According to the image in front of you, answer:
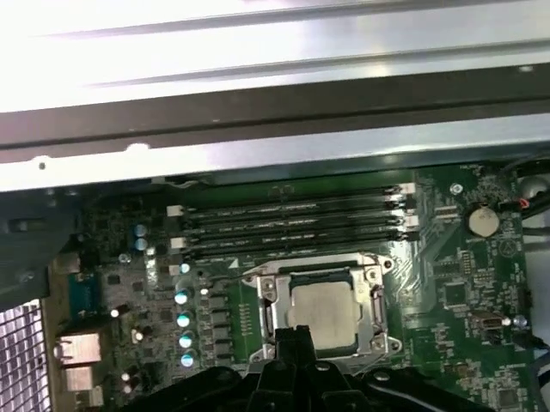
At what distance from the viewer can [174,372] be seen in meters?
0.229

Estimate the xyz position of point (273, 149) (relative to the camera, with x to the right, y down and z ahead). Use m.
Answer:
(0.000, -0.014, 0.080)

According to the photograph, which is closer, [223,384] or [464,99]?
[464,99]

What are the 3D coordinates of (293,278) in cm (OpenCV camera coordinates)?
(1.3, 4.6, 22.6)

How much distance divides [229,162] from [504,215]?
0.745 ft

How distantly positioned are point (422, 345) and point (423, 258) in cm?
5.9

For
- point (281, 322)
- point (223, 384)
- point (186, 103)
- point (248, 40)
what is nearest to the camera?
point (186, 103)

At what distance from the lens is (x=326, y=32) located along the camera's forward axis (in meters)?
0.252

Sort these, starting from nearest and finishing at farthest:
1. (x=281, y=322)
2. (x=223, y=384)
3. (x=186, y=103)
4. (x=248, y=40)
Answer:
(x=186, y=103), (x=223, y=384), (x=281, y=322), (x=248, y=40)

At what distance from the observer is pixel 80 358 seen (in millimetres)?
199

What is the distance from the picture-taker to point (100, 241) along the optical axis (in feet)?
0.749

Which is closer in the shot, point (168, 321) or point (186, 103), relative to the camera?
point (186, 103)

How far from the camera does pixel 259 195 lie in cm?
22.8

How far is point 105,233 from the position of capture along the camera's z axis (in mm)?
228

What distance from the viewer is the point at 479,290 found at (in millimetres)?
231

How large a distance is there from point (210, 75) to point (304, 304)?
0.178m

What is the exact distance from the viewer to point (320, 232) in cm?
22.8

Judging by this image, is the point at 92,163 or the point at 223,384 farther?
the point at 223,384

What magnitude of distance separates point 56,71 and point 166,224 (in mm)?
151

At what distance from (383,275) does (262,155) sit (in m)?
0.178

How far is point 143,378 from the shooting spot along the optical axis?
22.2cm

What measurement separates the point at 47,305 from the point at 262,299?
0.127 m

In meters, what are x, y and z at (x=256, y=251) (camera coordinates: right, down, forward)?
(-0.011, 0.028, 0.228)
